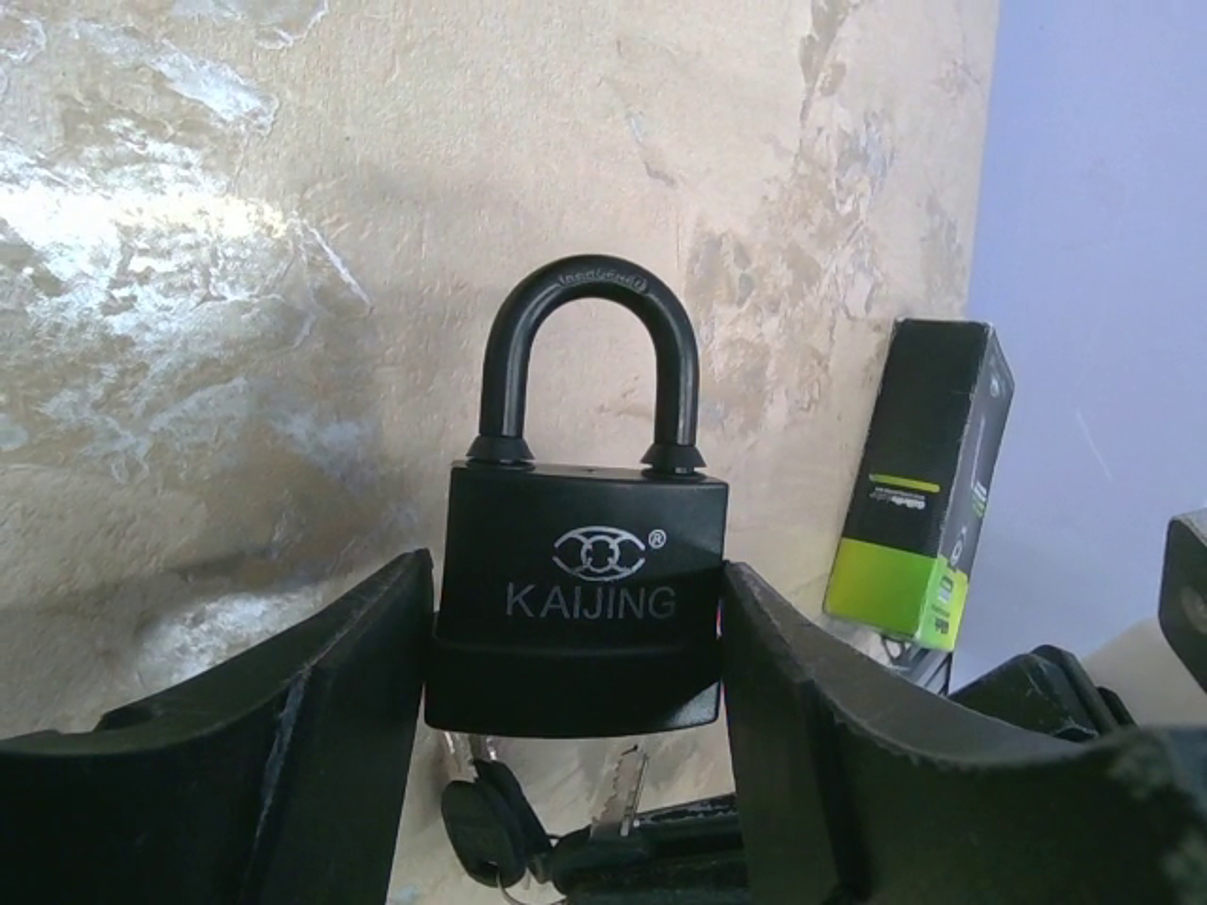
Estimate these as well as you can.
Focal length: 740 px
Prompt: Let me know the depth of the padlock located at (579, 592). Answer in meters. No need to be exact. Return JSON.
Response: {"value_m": 0.13}

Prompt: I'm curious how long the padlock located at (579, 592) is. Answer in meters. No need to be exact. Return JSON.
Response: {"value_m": 0.09}

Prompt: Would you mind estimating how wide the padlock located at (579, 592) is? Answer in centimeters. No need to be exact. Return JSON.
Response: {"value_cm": 5}

